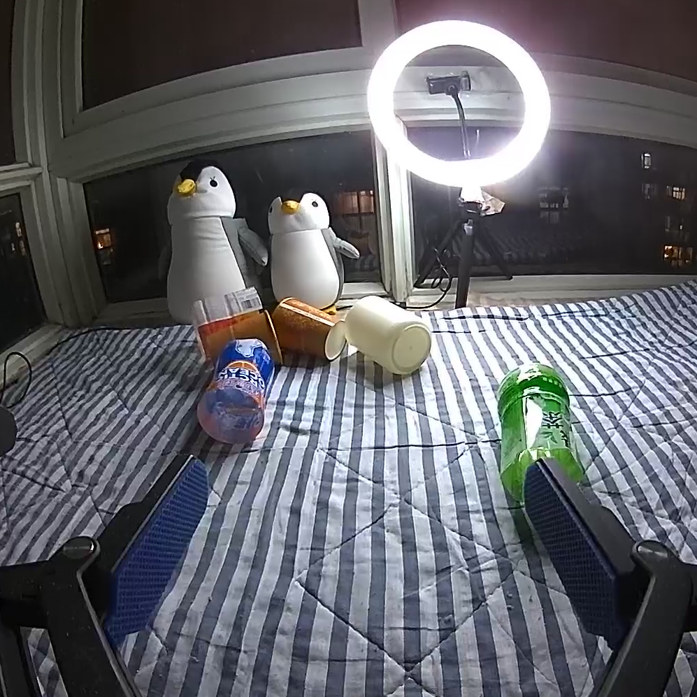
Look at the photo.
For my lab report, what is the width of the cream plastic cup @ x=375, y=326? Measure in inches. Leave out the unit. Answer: 2.9
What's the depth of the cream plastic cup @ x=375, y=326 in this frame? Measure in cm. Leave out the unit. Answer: 50.2
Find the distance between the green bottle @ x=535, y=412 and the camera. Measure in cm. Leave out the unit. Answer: 31.6
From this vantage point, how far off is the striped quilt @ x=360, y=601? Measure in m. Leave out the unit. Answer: 0.237
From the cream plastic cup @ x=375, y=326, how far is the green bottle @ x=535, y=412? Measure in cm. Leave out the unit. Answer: 23.3
